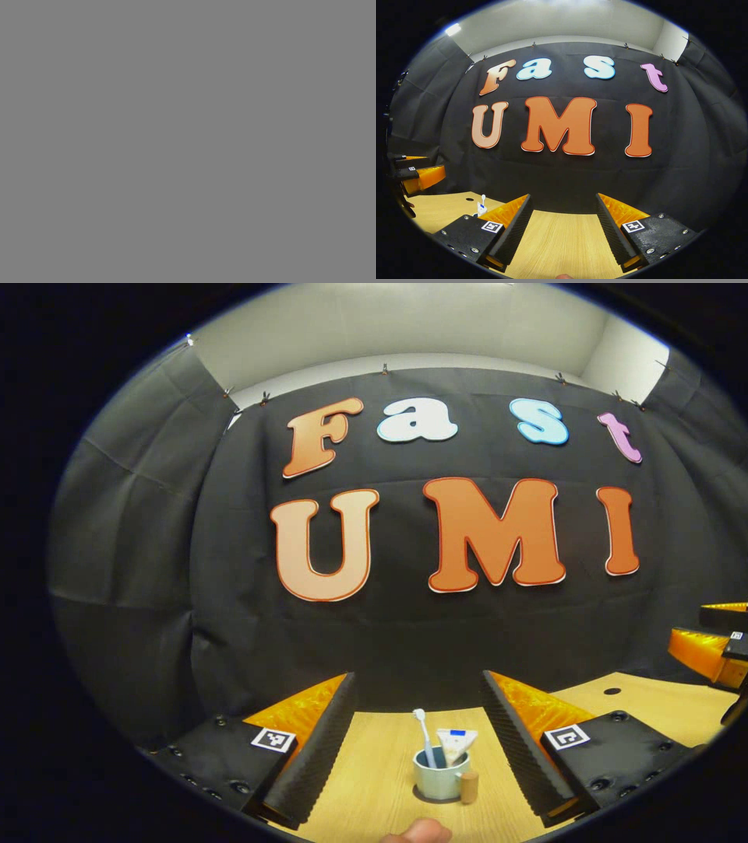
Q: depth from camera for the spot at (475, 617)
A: About 0.57 m.
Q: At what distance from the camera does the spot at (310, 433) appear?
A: Roughly 0.74 m.
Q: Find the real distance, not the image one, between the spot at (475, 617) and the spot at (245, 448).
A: Just about 0.97 m.
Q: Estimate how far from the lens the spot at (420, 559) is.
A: Depth: 0.61 m.
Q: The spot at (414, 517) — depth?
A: 0.62 m, roughly.
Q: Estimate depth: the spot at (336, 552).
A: Close to 0.65 m.
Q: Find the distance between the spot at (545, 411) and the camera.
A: 0.58 m or so.
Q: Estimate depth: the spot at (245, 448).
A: Maybe 0.73 m.
